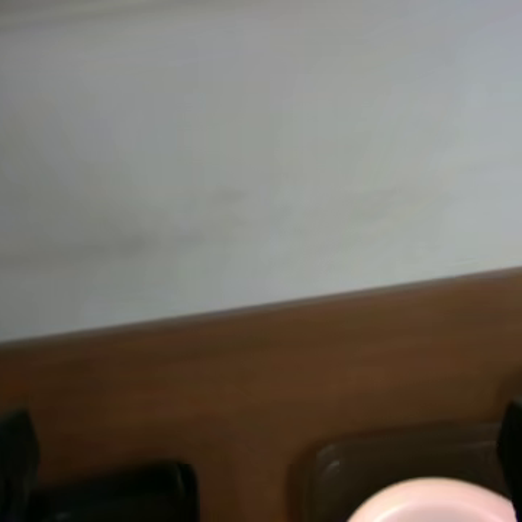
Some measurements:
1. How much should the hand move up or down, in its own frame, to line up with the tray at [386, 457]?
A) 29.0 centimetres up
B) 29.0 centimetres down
B
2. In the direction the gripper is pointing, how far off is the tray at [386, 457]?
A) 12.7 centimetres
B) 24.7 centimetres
B
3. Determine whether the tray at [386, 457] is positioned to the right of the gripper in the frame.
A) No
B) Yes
B
